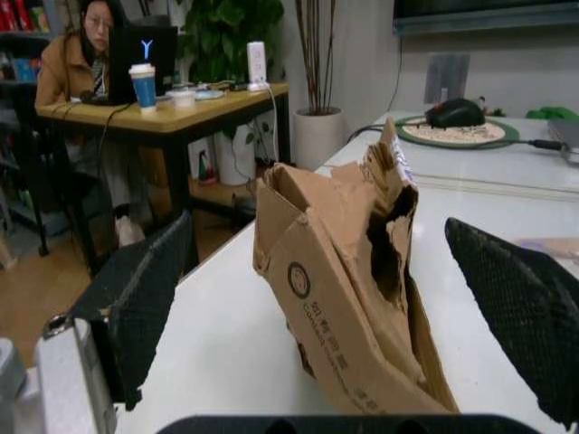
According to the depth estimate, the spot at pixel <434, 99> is 1.6 m from the camera.
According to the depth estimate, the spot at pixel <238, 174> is 2.5 m from the camera.
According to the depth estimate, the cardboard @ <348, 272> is 0.1 m from the camera.
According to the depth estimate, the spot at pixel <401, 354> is 0.1 m from the camera.
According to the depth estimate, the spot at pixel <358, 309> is 0.1 m from the camera.
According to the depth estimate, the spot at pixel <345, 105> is 2.4 m from the camera.
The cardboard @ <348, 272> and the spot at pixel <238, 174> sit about 2.5 m from each other.
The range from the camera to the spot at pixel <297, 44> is 2.5 m.
